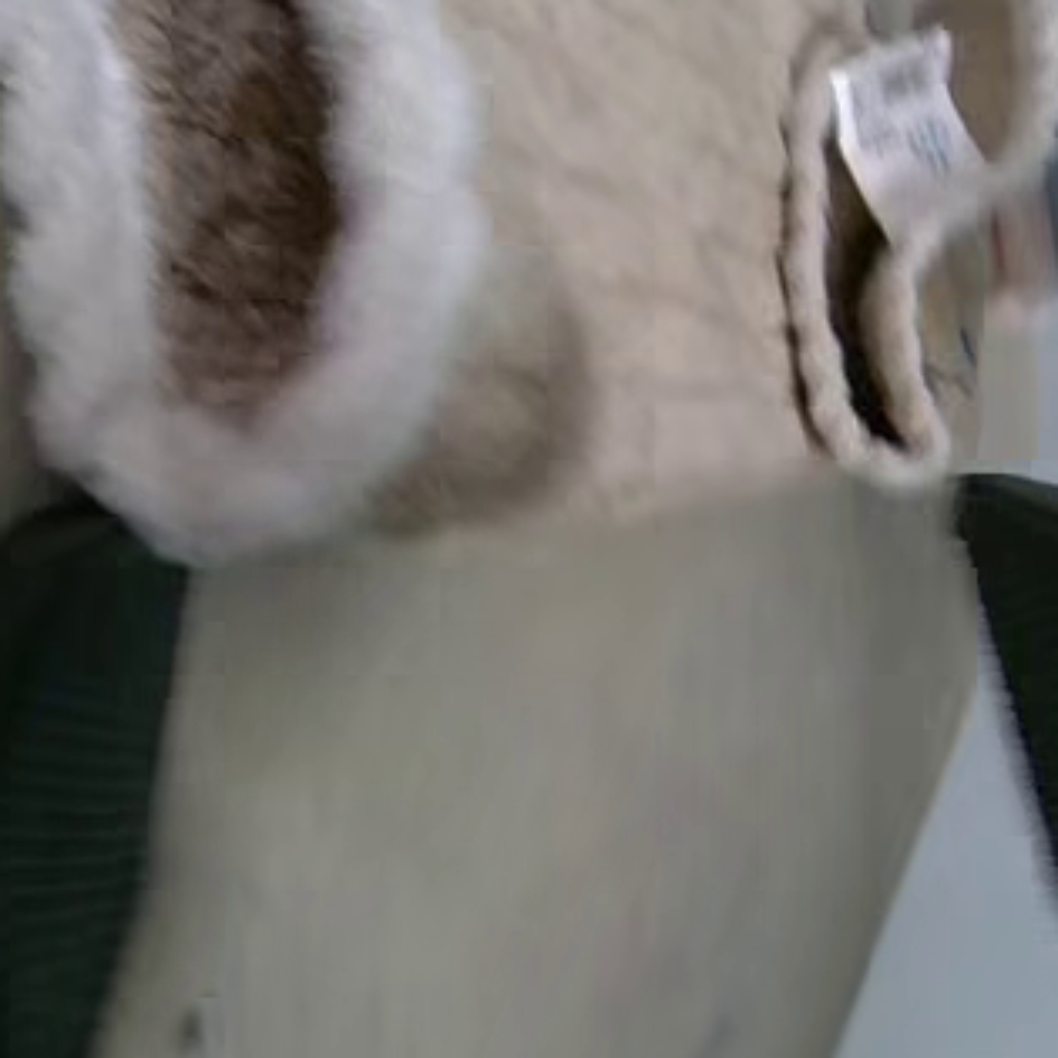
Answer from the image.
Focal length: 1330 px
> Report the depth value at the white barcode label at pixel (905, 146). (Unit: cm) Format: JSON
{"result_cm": 25.4}
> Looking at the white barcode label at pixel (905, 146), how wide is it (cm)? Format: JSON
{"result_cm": 2.5}
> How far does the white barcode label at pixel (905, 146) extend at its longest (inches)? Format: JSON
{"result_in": 1.4}
